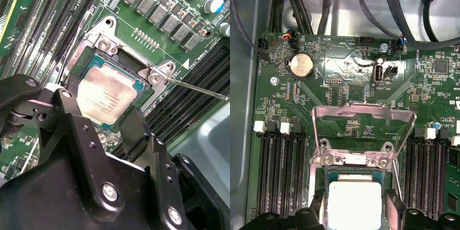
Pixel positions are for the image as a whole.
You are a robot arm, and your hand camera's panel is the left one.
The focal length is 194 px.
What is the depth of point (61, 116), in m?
0.093
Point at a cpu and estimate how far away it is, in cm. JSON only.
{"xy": [104, 95], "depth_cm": 14.9}
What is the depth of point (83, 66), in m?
0.146
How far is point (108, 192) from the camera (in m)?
0.061
